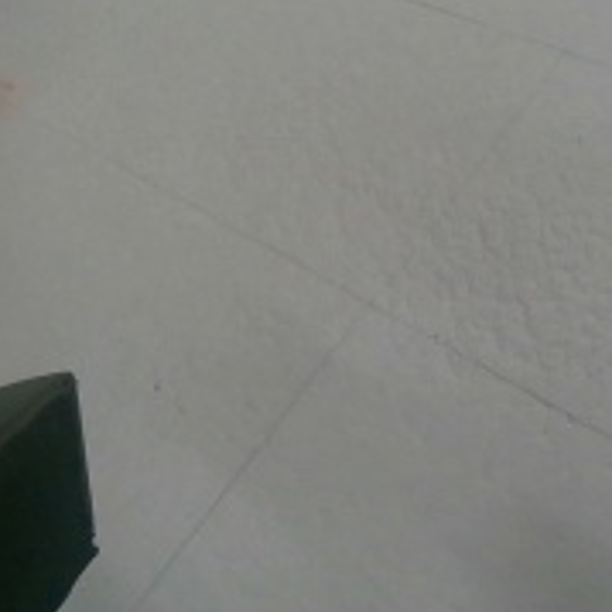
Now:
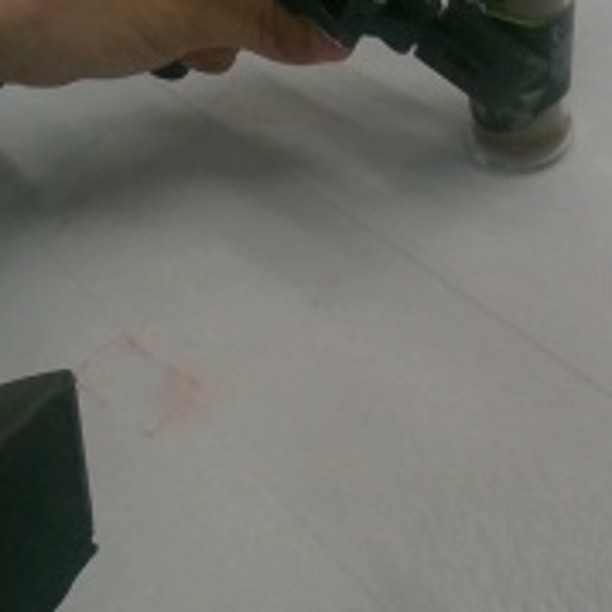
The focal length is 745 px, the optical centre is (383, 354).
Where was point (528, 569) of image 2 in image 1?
[340, 153]
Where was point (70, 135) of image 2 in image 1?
out of view
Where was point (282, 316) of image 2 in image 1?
[85, 10]
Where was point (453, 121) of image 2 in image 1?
out of view
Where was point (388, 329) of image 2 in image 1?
out of view
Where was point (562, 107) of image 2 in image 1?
out of view
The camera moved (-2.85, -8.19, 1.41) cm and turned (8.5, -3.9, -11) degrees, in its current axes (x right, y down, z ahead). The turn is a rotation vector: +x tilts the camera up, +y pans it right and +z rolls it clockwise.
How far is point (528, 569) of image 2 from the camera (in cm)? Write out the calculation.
Match in image 1: (340, 153)
Lens distortion: small
With the camera's turn undone = (340, 153) rotated by (-8.5, 3.9, 11) degrees = (419, 268)
Shift in y = 268 - 569 = -301 px
Pixels from centre = 268 - 354 = -86 px
Depth = (focal length · move down - pixels from centre · move ahead) / shift = (745 · (-8.19) - (-86) · 1.41) / (-301) = (-6101.55 - (-121.26)) / (-301) = -5980.29 / (-301) = 19.9 cm
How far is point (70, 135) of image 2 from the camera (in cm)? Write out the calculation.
Match in image 1: out of view, so can't triangulate
Depth ≈ 34.5 cm
